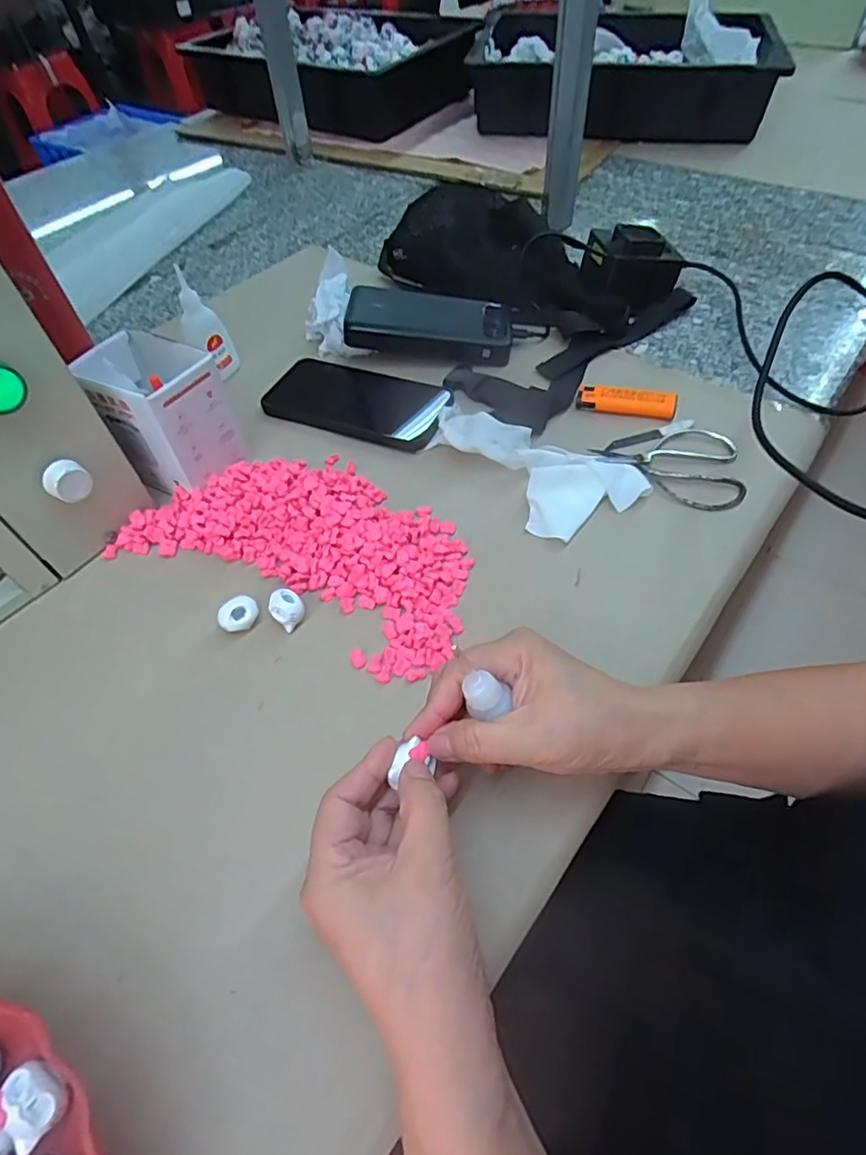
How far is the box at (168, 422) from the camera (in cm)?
44.6
